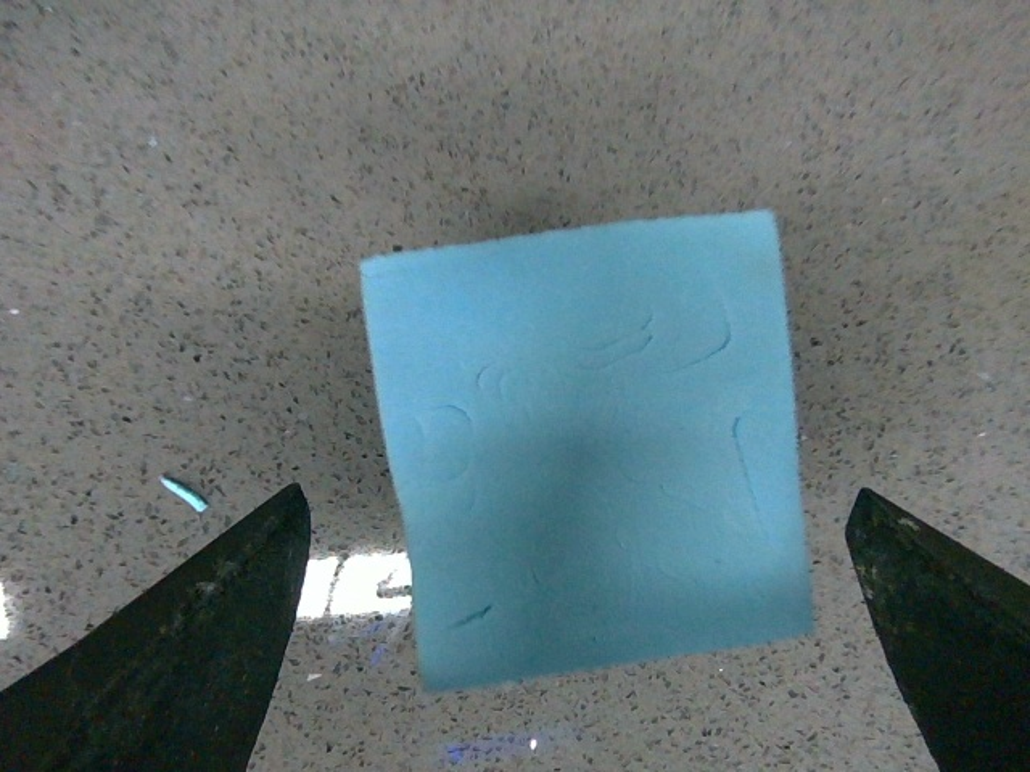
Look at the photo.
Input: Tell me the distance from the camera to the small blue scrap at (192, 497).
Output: approx. 19.9 cm
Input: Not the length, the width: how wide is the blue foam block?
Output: approx. 5.7 cm
